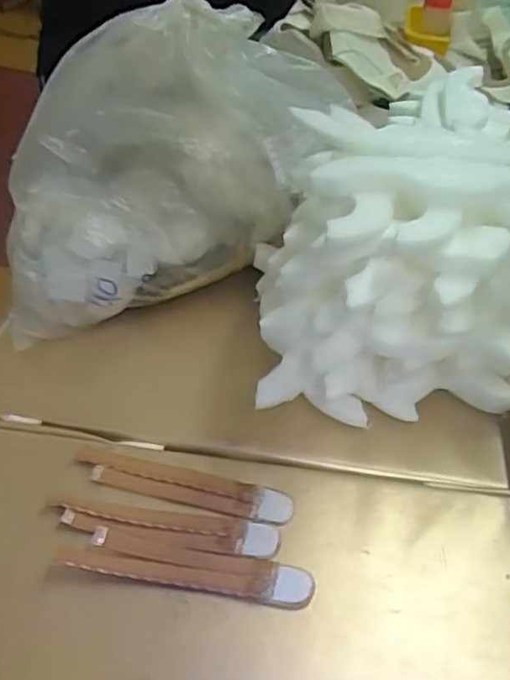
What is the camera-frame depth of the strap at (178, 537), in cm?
39.6
